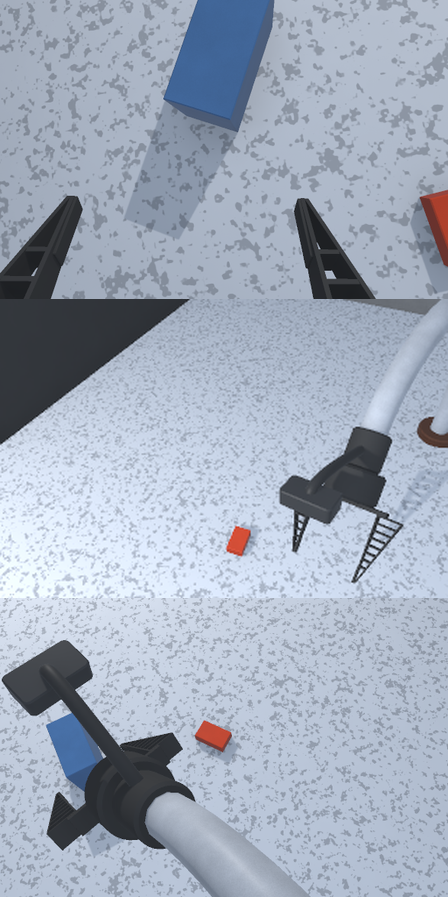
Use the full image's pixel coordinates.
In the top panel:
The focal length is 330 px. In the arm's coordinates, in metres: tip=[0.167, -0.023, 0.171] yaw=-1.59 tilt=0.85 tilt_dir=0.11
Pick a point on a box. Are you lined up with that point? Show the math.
Box: at (222, 48)
Where the gripper would land if it went straight down: (225, 186)
Error right in the picture ≈ 0.006 m
Error up in the picture ≈ 0.093 m
Picture right, in the arm's axes = (cos(yaw), sin(yaw)) = (cos(-1.59), sin(-1.59)) = (-0.019, -1.000)
Picture up, in the arm's axes = (-sin(yaw), cos(yaw)) = (1.000, -0.019)
Move = error right * picture right + error up * picture up = 0.006 * (-0.019, -1.000) + 0.093 * (1.000, -0.019) = (0.093, -0.008) m
Goal = tip + move = (0.167, -0.023) + (0.093, -0.008) = (0.260, -0.031) m
Length of the move = sqrt(0.093^2 + (-0.008)^2) = 0.093 m
Lined up (within 0.02 m)? 0.093 >= 0.02, so no
